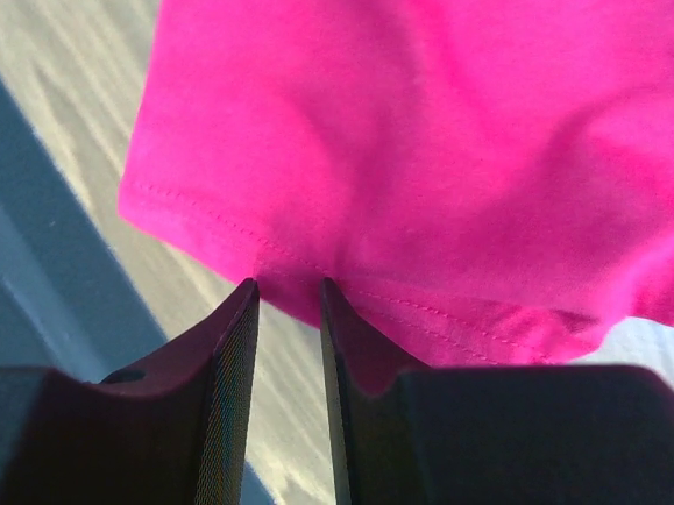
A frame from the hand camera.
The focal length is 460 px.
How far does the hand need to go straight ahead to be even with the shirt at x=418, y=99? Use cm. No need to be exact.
2 centimetres
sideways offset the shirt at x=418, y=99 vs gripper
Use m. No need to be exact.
Right: 0.04 metres
